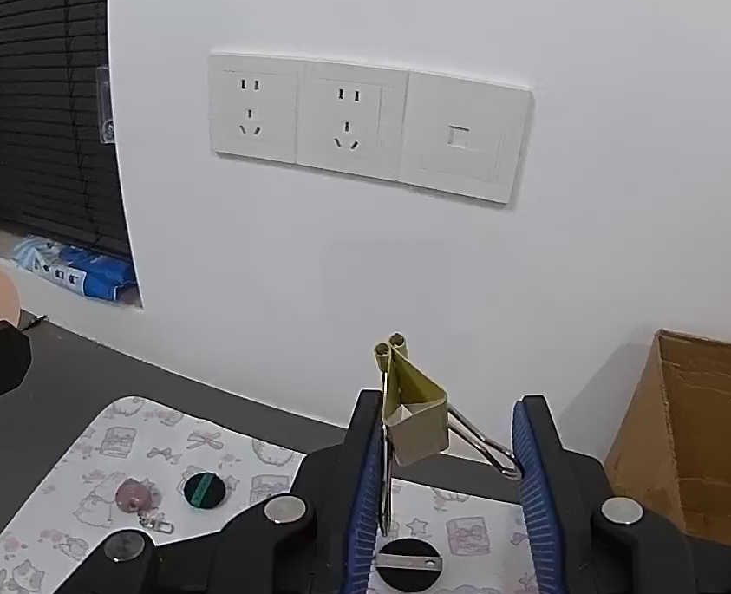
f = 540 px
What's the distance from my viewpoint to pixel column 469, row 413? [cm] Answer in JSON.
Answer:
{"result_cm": 50.1}
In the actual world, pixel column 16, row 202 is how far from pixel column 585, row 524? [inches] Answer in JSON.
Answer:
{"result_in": 32.6}
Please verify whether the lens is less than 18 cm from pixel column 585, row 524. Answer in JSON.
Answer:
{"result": true}
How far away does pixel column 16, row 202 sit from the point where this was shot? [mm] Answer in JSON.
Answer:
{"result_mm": 663}
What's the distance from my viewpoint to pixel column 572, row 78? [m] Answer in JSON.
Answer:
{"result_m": 0.313}
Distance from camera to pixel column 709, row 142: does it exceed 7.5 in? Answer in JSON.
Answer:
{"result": true}
